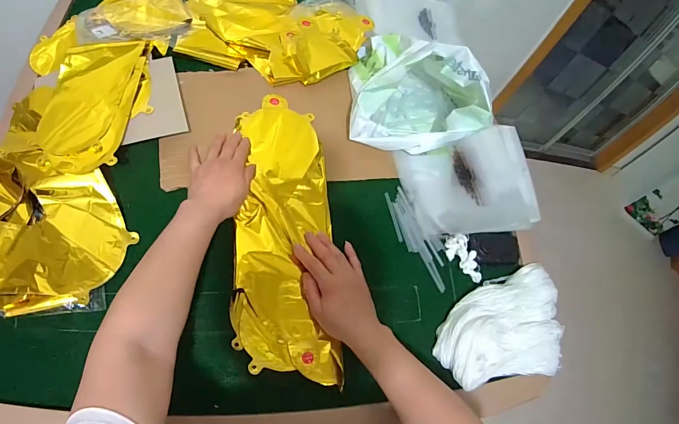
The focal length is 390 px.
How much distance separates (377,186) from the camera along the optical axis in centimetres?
60.4

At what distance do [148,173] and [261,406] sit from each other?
0.36 m

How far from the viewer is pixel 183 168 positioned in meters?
0.52

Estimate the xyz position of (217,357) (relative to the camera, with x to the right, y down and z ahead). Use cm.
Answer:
(-14.6, 17.9, 43.1)

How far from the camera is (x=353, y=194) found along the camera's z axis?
588 mm

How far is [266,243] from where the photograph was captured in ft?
1.67

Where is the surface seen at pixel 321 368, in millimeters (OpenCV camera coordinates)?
(-18, 197, 459)

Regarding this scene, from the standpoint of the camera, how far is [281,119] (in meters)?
0.60

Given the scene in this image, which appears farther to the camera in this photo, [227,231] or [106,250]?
[227,231]

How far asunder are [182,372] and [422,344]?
0.33 meters

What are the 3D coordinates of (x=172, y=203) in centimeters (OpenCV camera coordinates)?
(-22.9, -1.6, 49.7)

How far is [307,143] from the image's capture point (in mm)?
591

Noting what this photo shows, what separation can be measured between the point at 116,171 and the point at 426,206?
1.579 ft

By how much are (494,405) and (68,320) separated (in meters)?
1.62

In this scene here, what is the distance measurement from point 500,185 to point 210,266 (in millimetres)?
512

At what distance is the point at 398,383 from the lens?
409mm

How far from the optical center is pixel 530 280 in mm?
595

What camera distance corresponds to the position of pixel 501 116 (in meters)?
1.97

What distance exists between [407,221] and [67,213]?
0.49 meters
